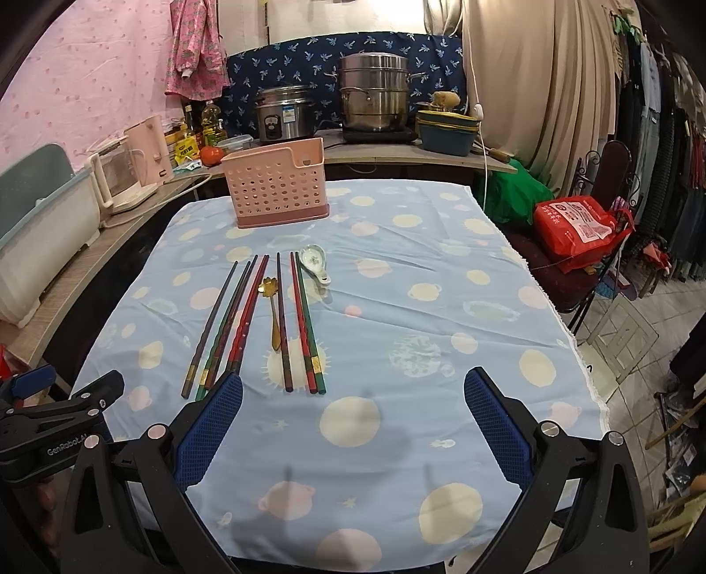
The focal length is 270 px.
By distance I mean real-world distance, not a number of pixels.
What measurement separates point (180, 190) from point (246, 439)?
0.73 metres

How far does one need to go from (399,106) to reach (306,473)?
108.1 centimetres

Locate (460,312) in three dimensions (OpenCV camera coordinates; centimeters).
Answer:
(12.4, 1.8, 30.5)

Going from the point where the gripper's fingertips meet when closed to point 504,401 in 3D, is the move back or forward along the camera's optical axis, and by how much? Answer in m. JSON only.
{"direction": "back", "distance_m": 0.049}

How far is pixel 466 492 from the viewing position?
0.529 ft

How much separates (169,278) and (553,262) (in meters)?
1.14

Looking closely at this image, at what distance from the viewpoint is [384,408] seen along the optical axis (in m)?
0.23

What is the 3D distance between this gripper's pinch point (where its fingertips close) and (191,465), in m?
0.09

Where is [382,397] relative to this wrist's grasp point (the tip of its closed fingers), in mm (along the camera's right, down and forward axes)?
(24, 53, 104)

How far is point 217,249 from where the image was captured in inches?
17.45

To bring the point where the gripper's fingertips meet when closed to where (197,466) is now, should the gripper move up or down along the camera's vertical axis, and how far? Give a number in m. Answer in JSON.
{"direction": "down", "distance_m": 0.017}

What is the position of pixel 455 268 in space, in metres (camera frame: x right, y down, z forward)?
(0.140, -0.040, 0.365)

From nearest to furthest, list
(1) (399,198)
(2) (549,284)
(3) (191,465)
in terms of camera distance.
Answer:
(3) (191,465)
(1) (399,198)
(2) (549,284)

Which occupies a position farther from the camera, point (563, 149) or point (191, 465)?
point (563, 149)

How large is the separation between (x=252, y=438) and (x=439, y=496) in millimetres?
163

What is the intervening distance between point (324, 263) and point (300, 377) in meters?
0.18

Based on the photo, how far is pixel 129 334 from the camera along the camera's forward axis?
29.7 cm

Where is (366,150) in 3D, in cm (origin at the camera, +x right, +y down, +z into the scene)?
(3.8, -48.7, 81.8)

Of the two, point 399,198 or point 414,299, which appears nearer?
point 414,299

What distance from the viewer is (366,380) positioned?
248 millimetres

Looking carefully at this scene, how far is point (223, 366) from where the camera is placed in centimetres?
26.3

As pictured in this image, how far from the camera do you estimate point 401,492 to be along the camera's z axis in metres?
0.17

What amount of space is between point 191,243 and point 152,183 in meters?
0.45

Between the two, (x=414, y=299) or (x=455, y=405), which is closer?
(x=455, y=405)

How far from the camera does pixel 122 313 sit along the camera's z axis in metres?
0.33

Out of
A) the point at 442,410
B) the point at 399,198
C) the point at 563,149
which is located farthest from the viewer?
the point at 563,149

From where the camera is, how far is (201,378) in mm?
247
